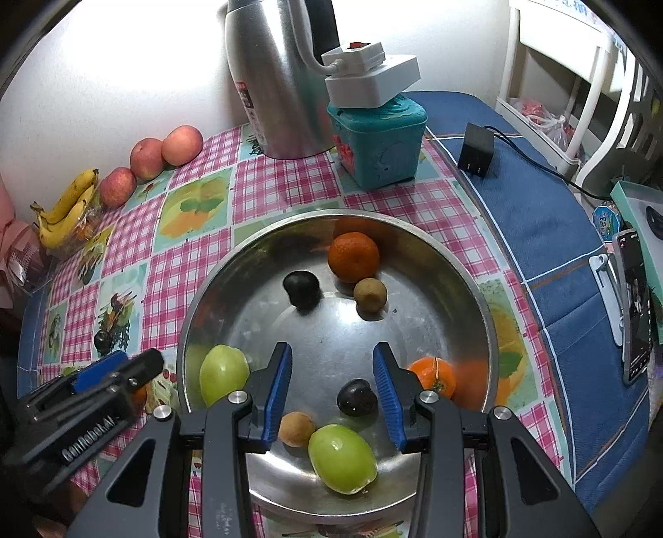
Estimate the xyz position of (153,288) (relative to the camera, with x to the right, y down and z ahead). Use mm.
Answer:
(-204, 5, 243)

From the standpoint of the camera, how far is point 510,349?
0.546ft

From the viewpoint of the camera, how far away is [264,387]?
83mm

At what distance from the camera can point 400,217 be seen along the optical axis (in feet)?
0.77

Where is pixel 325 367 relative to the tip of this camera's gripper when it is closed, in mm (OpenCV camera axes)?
(-5, 27, 57)

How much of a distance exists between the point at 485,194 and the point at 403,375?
0.25 metres

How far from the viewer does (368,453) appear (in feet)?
0.43

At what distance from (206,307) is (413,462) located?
0.20 metres

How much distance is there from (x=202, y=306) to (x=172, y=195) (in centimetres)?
23.2

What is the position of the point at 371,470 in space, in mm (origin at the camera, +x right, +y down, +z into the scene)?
(25, 115, 125)

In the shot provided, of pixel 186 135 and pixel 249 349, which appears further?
pixel 186 135

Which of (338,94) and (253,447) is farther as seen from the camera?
(338,94)

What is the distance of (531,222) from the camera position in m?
0.21

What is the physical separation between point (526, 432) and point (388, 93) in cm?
23.8

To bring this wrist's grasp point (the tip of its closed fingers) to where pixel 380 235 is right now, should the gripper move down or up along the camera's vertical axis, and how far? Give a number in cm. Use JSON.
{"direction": "up", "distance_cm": 7.6}

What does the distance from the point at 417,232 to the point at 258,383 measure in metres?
0.16

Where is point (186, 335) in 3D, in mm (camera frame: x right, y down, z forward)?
(-115, 41, 178)

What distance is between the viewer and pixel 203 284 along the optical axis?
0.635ft

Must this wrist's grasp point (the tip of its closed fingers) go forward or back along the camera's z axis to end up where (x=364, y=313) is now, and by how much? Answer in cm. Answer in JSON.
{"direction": "forward", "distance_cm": 7.1}

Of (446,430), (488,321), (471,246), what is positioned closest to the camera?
(446,430)

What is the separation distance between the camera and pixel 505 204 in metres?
0.23

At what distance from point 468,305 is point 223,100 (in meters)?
0.47

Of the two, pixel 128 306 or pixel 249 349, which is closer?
pixel 249 349

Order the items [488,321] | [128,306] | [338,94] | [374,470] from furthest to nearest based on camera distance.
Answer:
[128,306] > [338,94] > [488,321] > [374,470]

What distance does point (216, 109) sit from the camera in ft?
1.10

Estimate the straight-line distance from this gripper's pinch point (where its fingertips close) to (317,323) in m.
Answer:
0.07

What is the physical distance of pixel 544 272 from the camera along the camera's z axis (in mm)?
188
